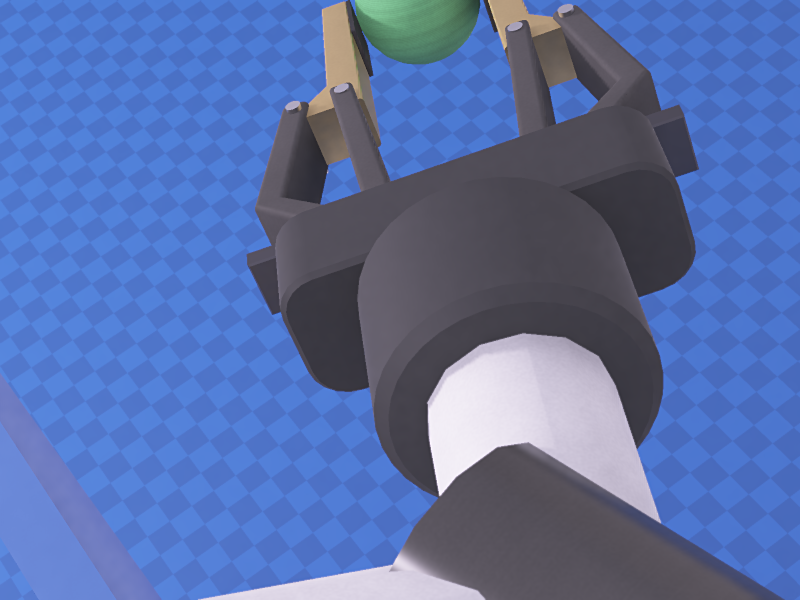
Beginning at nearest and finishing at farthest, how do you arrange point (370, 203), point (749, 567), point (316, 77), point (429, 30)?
point (370, 203) → point (429, 30) → point (749, 567) → point (316, 77)

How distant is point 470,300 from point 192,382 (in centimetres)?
142.6

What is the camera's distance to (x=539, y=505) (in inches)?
12.17

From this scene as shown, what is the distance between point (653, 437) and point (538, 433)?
4.294 feet

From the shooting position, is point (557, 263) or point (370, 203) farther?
point (370, 203)

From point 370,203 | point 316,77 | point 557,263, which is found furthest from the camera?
point 316,77

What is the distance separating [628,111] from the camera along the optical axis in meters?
0.419

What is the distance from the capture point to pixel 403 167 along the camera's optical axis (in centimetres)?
187.4

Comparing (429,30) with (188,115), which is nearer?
(429,30)

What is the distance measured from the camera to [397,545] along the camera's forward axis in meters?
1.610

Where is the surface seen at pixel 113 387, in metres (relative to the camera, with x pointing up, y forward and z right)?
(-0.092, 1.779, -0.300)

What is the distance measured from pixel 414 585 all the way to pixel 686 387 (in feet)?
4.504

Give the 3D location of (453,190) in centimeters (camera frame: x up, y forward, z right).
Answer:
(2.5, 39.0, 1.2)

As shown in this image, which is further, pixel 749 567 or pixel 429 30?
pixel 749 567

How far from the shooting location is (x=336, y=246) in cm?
41.2

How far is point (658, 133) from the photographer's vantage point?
42.8cm

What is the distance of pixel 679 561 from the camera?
301 mm

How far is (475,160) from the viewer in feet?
1.381

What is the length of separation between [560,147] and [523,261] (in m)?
0.058

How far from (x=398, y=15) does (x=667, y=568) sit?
264mm

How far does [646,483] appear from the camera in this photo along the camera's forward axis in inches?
13.59

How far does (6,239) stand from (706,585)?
1708 mm

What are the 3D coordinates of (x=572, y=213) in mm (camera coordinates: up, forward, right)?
(20, 387, 39)
